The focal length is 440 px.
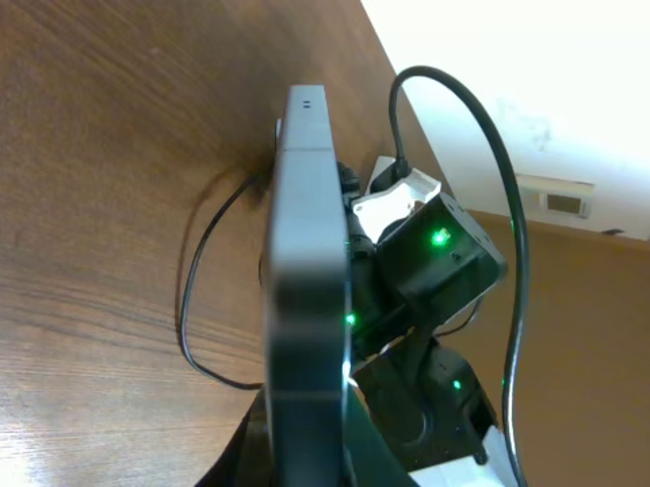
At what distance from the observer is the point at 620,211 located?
778 millimetres

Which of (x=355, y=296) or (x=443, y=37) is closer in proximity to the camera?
(x=355, y=296)

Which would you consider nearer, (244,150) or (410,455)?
(410,455)

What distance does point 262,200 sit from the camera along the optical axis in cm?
42.9

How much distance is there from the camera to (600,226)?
862mm

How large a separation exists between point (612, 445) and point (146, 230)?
85.5 centimetres

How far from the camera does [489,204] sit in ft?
3.15

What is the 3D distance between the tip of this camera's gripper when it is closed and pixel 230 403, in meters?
0.40

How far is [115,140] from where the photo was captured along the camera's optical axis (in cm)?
28.8

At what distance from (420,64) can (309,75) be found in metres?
0.19

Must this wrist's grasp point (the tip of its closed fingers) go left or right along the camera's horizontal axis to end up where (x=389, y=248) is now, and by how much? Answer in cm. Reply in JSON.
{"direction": "right", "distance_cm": 4.7}

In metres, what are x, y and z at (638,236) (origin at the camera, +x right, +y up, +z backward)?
(0.594, 0.014, -0.845)

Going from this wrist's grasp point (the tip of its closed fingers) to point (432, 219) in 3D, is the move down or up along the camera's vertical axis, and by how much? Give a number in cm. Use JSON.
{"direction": "up", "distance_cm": 4.9}

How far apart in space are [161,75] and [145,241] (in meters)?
0.12

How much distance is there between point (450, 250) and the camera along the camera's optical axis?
0.914 feet

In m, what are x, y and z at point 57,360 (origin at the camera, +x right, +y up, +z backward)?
(-0.180, -0.079, -0.287)

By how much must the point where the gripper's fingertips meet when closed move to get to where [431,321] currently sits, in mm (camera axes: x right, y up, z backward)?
(74, -18, -198)

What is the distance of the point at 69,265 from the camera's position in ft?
0.92

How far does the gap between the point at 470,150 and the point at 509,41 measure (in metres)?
0.28

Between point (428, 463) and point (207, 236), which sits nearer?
point (428, 463)

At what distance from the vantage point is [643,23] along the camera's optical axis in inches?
15.85

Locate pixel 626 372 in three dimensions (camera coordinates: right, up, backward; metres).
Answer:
(0.540, -0.232, -0.799)

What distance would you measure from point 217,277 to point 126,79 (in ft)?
0.61

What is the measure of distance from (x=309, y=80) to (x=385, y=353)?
29.0 cm

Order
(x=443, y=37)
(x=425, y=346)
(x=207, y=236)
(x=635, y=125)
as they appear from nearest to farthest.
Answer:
(x=425, y=346)
(x=207, y=236)
(x=443, y=37)
(x=635, y=125)

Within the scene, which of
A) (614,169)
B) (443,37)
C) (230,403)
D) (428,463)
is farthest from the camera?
(614,169)

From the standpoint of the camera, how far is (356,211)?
0.37 metres
